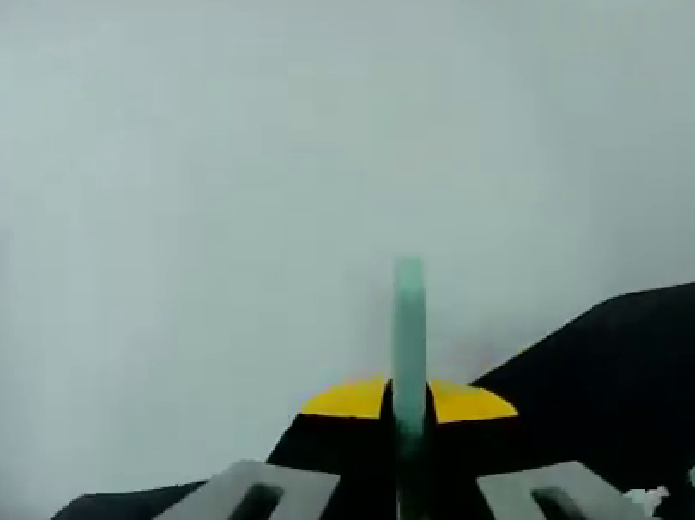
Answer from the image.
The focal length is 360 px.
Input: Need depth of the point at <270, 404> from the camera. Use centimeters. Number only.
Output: 54.0
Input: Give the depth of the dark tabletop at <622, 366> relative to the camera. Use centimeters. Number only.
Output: 36.8
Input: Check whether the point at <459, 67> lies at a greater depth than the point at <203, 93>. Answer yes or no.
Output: yes
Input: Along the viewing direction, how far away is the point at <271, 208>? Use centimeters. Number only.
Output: 56.9
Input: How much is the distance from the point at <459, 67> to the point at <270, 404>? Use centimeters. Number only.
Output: 74.8
